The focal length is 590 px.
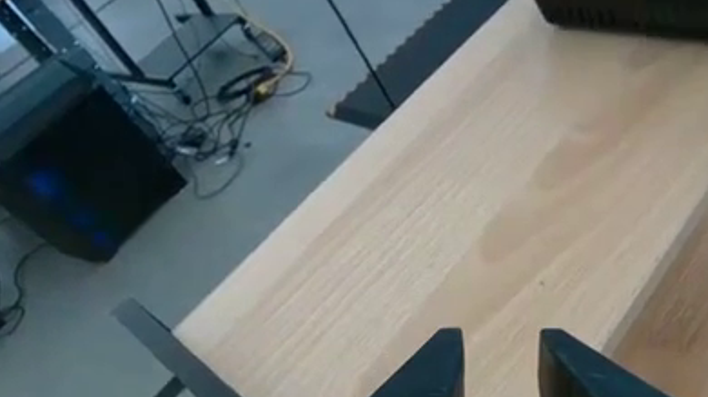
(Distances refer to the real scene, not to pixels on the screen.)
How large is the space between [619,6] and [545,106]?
7.5cm

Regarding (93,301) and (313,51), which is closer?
(93,301)

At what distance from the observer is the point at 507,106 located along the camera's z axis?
335mm

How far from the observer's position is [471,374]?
8.82 inches

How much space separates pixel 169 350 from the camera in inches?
11.35

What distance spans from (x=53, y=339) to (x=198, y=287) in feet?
1.959

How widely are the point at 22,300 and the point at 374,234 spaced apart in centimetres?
262.2

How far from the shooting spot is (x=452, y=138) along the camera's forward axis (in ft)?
1.098

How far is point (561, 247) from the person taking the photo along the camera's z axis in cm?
24.8

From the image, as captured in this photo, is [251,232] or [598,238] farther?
[251,232]

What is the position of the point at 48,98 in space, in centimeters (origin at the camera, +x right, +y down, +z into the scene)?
(-110.8, -35.9, 239.6)

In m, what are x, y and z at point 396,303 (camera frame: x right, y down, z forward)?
(0.020, 0.048, 0.268)

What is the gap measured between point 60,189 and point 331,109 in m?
1.068

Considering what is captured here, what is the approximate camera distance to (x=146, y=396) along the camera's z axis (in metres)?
1.836

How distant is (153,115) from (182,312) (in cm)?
148.0

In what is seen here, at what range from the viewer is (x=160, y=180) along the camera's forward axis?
2634 millimetres

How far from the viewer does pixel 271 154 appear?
2534 millimetres

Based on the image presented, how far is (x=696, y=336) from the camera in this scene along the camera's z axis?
33.7cm

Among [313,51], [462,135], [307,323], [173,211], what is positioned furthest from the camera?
[313,51]

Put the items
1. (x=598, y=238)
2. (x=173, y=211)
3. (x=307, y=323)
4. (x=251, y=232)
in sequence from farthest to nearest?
(x=173, y=211) > (x=251, y=232) > (x=307, y=323) > (x=598, y=238)

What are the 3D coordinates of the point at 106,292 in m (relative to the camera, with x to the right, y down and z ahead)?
(-0.911, 0.359, 2.332)

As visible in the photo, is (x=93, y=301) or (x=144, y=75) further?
(x=144, y=75)

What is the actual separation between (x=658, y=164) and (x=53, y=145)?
242.0 centimetres
